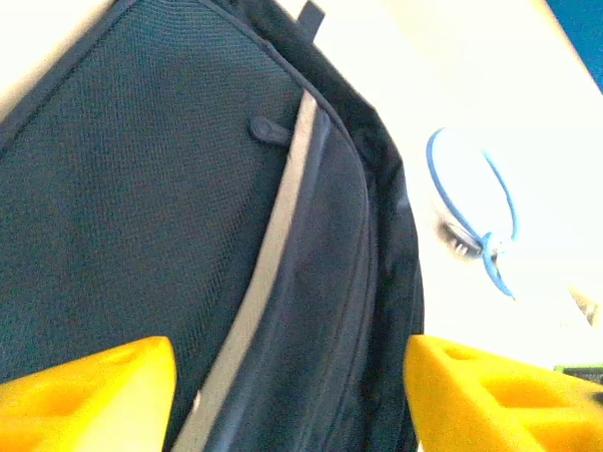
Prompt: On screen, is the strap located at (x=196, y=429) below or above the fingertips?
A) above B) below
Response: B)

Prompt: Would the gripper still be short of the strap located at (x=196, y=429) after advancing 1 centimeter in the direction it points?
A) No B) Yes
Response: B)

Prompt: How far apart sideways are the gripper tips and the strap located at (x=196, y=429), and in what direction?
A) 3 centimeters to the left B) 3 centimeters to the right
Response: A)

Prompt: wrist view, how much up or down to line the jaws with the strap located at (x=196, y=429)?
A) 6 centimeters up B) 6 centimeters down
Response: B)

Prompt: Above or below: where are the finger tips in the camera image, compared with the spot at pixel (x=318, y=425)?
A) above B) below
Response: A)

